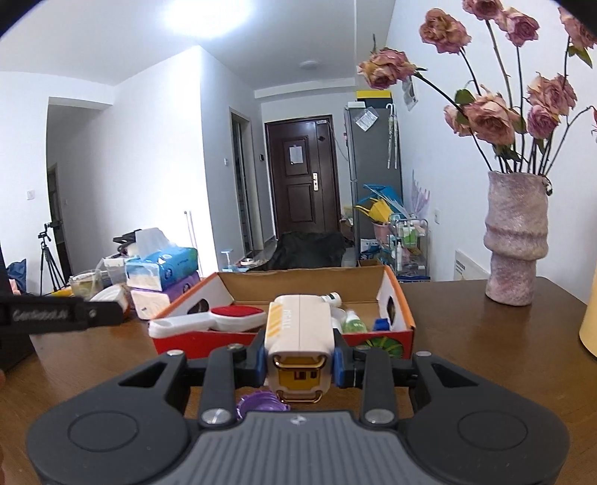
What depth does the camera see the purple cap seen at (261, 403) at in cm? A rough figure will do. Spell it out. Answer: Twenty-six centimetres.
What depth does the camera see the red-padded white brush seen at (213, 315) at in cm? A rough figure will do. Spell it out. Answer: Thirty-five centimetres.
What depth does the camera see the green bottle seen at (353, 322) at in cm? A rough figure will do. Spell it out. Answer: Thirty-seven centimetres.
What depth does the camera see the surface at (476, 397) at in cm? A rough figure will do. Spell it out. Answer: Six centimetres.
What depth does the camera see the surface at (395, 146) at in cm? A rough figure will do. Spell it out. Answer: Two hundred sixty-two centimetres.
